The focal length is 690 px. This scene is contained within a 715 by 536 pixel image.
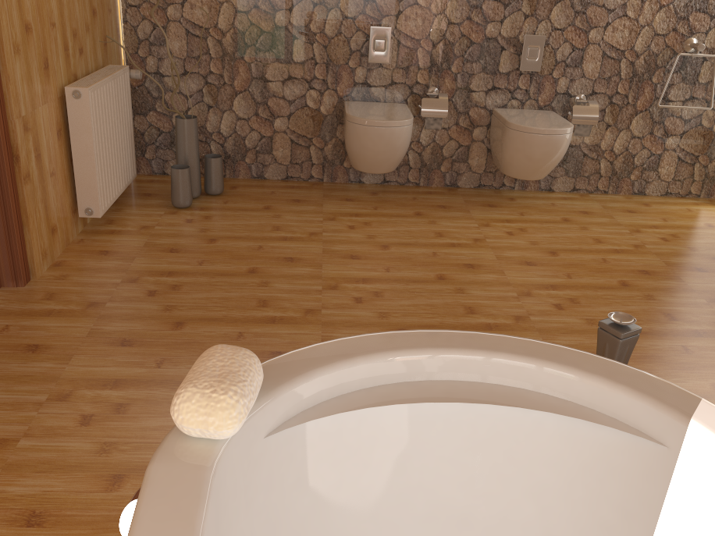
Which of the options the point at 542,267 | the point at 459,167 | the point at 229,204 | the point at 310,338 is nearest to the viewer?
the point at 310,338

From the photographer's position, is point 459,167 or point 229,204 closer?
point 229,204

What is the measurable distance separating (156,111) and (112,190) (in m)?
0.84

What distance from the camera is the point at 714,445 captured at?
3.19 ft

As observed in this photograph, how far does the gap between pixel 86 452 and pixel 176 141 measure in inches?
86.4

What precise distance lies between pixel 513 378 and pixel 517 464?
0.16 m

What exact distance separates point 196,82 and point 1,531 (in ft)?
9.50

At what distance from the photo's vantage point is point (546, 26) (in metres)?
3.93

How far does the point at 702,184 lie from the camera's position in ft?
14.3

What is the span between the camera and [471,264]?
10.6 feet

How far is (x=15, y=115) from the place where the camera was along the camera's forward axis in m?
2.56

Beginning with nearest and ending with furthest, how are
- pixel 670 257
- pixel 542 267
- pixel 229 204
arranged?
pixel 542 267 < pixel 670 257 < pixel 229 204

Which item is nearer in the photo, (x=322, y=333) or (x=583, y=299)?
(x=322, y=333)

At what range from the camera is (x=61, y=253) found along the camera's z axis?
3.08 metres

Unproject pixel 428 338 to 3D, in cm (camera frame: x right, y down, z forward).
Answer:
(12, 12, 118)

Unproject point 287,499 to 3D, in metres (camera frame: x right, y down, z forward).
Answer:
(-0.11, 0.36, 1.08)

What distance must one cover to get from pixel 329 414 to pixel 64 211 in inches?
96.8

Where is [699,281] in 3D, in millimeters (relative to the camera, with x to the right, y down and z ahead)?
(1580, 61, 3210)

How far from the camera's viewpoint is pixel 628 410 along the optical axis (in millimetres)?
1074

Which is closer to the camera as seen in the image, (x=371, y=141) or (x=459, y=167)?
(x=371, y=141)

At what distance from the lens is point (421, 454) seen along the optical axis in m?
1.20

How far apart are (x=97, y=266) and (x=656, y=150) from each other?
330cm

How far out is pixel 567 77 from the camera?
4050 mm
